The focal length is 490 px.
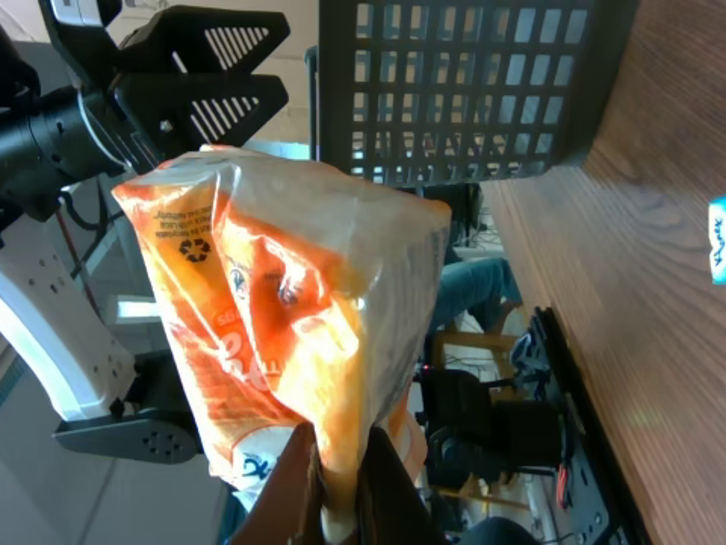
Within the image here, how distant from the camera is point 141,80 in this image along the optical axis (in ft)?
0.773

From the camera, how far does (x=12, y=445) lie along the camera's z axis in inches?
80.57

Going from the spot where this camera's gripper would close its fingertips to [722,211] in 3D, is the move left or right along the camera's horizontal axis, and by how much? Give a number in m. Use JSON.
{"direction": "right", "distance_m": 0.207}

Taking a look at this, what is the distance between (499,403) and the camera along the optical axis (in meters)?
0.488

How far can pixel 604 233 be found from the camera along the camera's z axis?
0.465 m

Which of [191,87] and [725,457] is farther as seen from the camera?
[725,457]

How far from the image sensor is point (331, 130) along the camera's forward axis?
17.57 inches

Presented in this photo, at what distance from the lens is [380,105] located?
439mm

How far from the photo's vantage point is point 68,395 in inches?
15.72

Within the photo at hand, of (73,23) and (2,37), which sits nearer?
(73,23)

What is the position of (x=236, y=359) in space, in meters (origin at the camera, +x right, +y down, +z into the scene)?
(-0.028, 0.019, 0.107)

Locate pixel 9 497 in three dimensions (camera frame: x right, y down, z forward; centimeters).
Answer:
(-147.9, 94.2, 199.5)

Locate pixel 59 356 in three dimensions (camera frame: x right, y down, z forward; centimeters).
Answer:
(-23.8, 6.6, 37.5)

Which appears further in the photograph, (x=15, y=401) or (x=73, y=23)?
(x=15, y=401)

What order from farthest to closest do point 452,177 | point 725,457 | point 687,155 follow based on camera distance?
point 452,177 → point 687,155 → point 725,457

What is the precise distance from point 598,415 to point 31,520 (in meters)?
2.517

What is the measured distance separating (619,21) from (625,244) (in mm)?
192

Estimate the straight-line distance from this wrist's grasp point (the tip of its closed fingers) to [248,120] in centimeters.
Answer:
20.4

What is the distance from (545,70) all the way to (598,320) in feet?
0.771

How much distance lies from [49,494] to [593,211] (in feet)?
8.675

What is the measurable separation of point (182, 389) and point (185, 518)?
2.855 meters

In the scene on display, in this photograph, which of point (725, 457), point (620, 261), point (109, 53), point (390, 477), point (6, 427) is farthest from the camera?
point (6, 427)

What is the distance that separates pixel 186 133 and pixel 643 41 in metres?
0.382

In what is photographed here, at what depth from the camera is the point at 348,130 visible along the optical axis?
17.67 inches

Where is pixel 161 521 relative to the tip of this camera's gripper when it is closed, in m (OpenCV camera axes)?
(-1.135, 1.368, 2.624)

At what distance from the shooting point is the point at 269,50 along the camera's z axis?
332mm

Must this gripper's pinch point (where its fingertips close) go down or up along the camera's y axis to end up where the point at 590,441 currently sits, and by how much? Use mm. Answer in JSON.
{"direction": "down", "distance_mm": 117}
